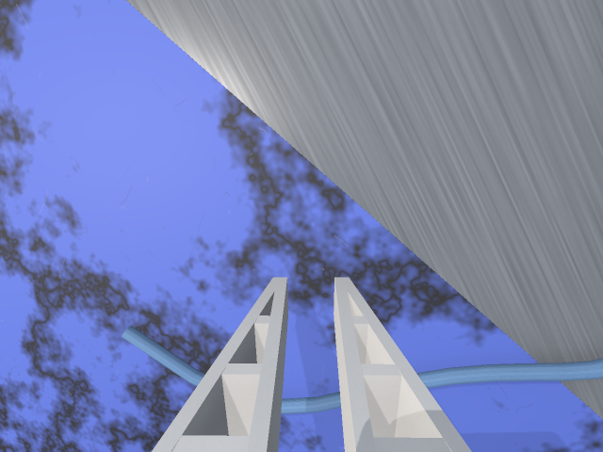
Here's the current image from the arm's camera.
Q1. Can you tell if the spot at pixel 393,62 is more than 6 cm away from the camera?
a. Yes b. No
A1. a. Yes

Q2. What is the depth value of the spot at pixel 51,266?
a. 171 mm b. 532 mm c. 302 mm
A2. a. 171 mm

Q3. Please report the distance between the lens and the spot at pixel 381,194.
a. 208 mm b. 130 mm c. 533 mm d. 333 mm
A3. b. 130 mm

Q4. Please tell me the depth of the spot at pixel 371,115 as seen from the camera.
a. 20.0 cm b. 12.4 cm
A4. b. 12.4 cm

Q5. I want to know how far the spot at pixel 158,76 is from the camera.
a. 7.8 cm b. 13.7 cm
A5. b. 13.7 cm

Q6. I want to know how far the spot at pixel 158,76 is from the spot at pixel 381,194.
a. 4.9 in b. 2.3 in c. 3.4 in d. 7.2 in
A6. c. 3.4 in

